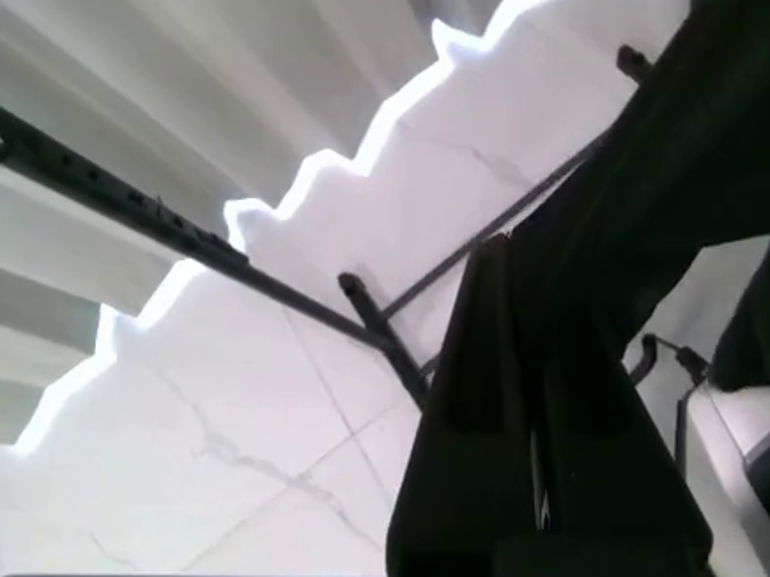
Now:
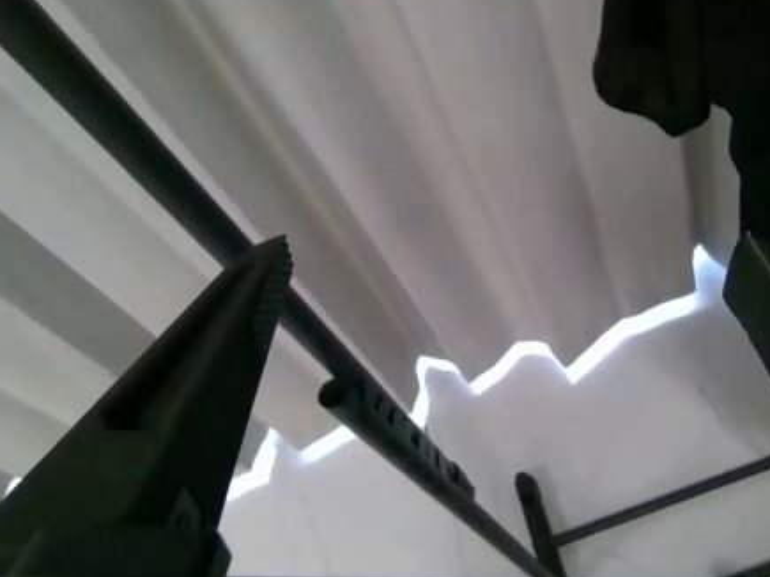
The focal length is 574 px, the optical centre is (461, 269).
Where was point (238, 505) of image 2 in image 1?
[87, 394]
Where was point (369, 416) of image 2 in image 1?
[53, 168]
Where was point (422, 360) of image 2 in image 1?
[228, 205]
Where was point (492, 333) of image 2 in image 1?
[277, 154]
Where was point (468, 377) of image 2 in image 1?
[273, 205]
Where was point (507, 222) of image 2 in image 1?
[236, 30]
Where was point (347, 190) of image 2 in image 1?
[44, 28]
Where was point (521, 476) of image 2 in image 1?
[343, 276]
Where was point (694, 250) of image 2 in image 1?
[431, 23]
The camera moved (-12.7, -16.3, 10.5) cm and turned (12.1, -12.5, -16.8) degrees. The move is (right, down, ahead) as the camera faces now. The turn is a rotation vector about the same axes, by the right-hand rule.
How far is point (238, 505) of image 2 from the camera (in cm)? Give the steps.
Same point in image 1: (87, 394)
Lens distortion: small
With the camera's turn undone = (87, 394) rotated by (-12.1, 12.5, 16.8) degrees = (197, 413)
Disparity in y = 413 - 505 = -92 px
Pixels from centre = 413 - 269 = 144 px
Depth = (focal length * move down - pixels from centre * move ahead) / disparity = (574 * (-16.3) - 144 * 10.5) / (-92) = (-9356.2 - 1512) / (-92) = -10868.2 / (-92) = 118.1 cm
